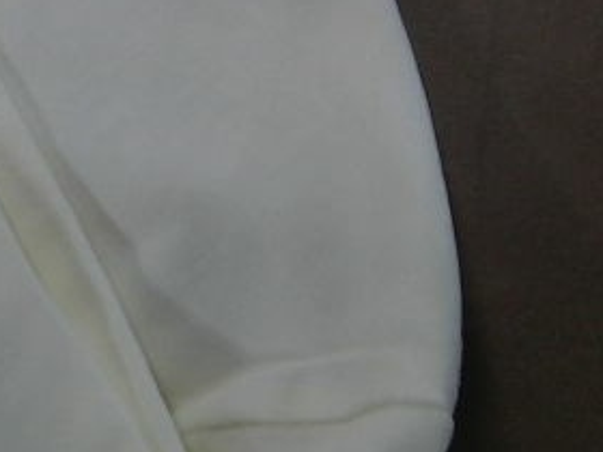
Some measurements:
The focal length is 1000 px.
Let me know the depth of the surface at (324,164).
18.2 cm
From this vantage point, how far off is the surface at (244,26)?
18.6 cm
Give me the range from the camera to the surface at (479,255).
17.8 cm
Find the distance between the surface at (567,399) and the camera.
17.4 cm
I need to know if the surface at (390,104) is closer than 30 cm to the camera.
Yes
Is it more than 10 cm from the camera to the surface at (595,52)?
Yes
